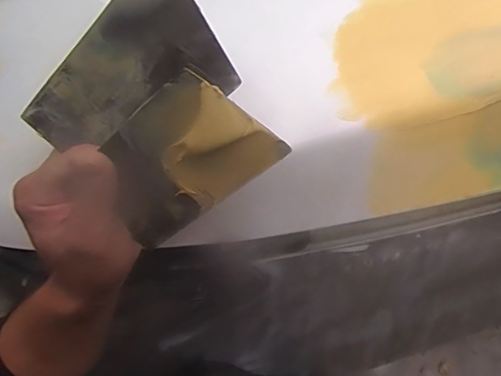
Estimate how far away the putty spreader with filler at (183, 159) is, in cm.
24.0
